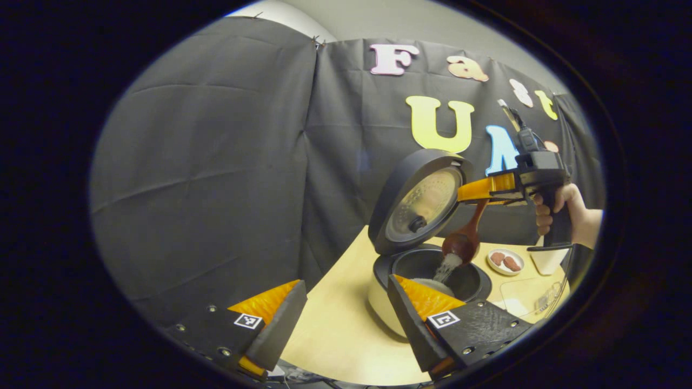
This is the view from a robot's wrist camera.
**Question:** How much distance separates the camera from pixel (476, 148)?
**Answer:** About 25.3 inches.

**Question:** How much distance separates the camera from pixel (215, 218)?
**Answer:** About 20.3 inches.

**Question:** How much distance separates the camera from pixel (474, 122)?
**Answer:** About 23.8 inches.

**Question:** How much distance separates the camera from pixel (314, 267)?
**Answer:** About 41.7 inches.

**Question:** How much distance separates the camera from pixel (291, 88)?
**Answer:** About 27.4 inches.

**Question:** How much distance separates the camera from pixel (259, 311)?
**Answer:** About 3.0 inches.

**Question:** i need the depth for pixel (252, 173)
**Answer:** 25.1 inches or so.

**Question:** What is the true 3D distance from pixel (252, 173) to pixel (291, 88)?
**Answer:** About 21.8 inches apart.

